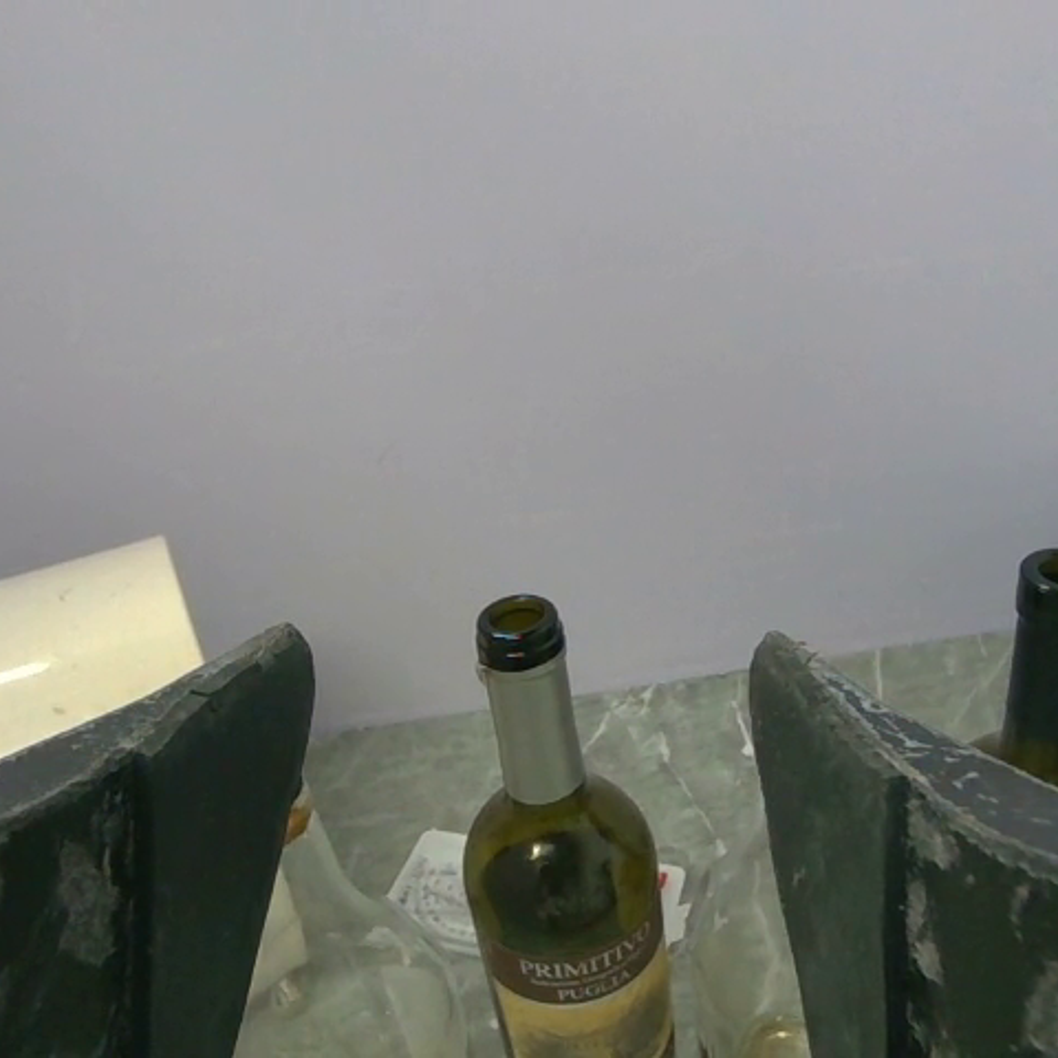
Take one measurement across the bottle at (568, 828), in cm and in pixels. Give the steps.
Real size ≈ 6.6 cm
Endpoints: (466, 842), (643, 819)
Apparent size = √((643 − 466)² + (842 − 819)²) = 178 px
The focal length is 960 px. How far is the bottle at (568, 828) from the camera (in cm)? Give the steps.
Depth = focal length × real size / apparent size = 960 × 6.6 / 178 = 35.6 cm
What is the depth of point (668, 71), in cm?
55.7
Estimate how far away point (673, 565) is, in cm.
69.8
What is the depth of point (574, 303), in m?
0.612
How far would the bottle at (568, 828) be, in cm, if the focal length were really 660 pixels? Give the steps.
Depth = focal length × real size / apparent size = 660 × 6.6 / 178 = 24.5 cm
